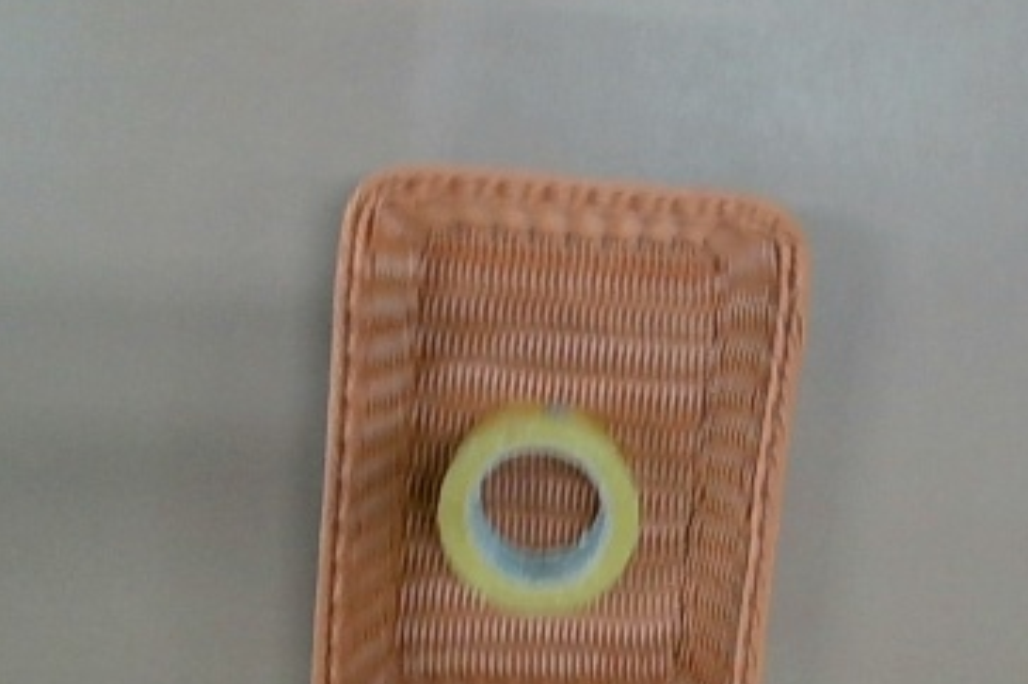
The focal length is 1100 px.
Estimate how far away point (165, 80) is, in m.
0.606
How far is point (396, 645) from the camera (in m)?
0.656
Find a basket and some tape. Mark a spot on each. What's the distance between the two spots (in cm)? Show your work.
Basket: at (636, 306), depth ≈ 63.3 cm
Tape: at (518, 578), depth ≈ 60.4 cm
Gap across the image ≈ 16.4 cm
Depth gap = 63.3 - 60.4 = 2.9 cm
Distance = sqrt(gap across the image^2 + depth gap^2) = sqrt(16.4^2 + 2.9^2) = 16.7 cm
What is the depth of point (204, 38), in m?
0.604
